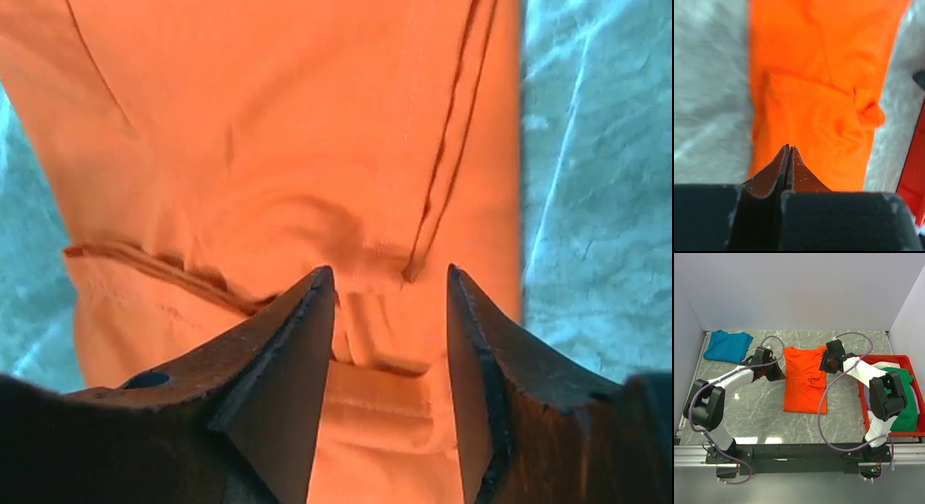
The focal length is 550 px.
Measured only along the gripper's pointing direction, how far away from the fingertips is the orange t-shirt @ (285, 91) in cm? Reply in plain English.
Approx. 8.2cm.

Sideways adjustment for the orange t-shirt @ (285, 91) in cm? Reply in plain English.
4.0cm left to line up with the orange t-shirt @ (285, 91).

